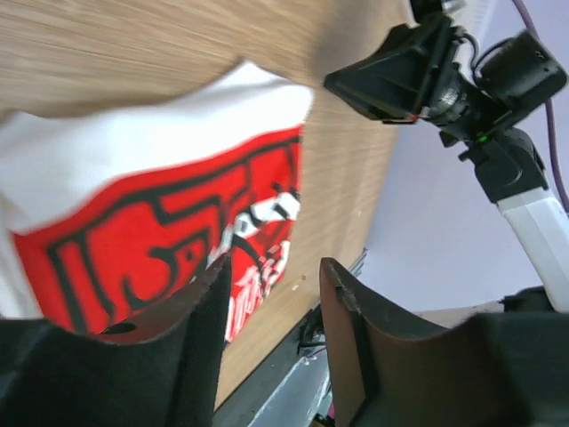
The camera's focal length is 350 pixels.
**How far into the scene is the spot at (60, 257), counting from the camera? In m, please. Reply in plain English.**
The distance from the camera to the spot at (60, 257) is 0.153m.

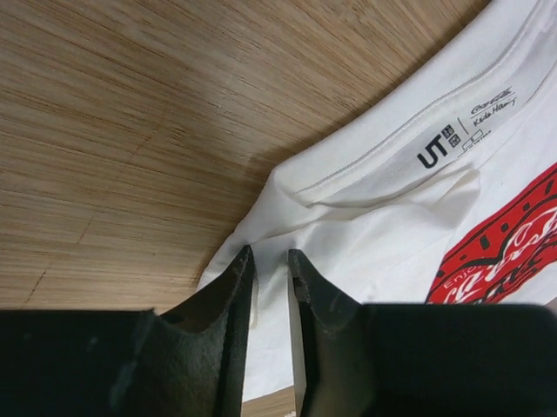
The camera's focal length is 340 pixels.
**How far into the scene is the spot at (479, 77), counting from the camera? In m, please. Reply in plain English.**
The distance from the camera to the spot at (479, 77) is 0.141m.

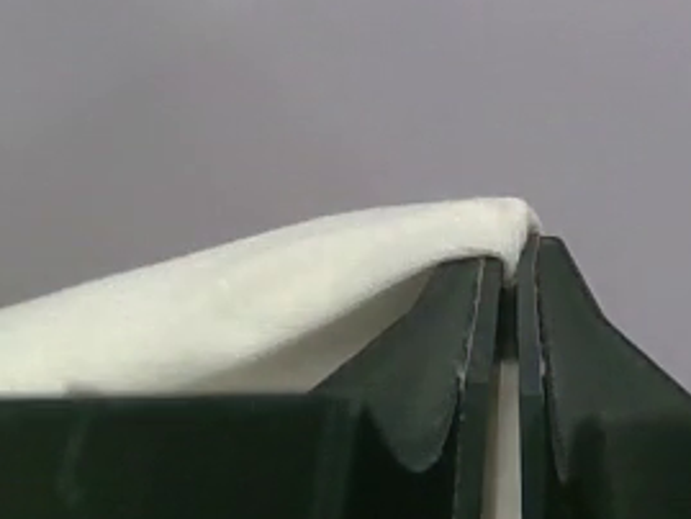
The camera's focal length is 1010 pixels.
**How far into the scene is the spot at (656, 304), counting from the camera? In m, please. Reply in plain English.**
The distance from the camera to the spot at (656, 304) is 0.692m.

